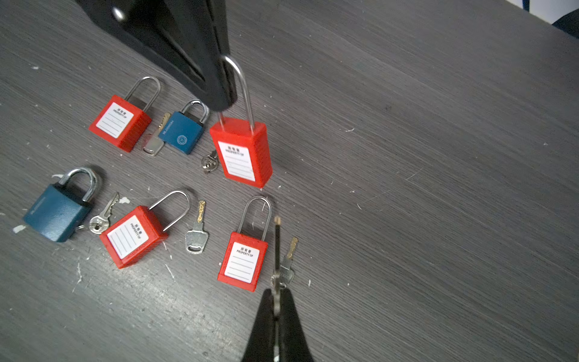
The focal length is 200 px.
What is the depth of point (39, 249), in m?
0.210
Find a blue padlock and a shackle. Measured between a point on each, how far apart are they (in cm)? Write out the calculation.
Blue padlock: at (59, 210), depth: about 20.3 cm
Shackle: at (175, 191), depth: about 22.2 cm
Difference in the image plane: about 10.9 cm
Depth difference = 22.2 - 20.3 = 1.9 cm
Distance = sqrt(difference in the image plane^2 + depth difference^2) = sqrt(10.9^2 + 1.9^2) = 11.1 cm
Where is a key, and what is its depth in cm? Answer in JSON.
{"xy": [196, 236], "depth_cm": 21.9}
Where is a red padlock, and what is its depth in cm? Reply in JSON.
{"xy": [121, 122], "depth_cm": 21.9}
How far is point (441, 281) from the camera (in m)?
0.229
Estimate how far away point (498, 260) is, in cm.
23.7
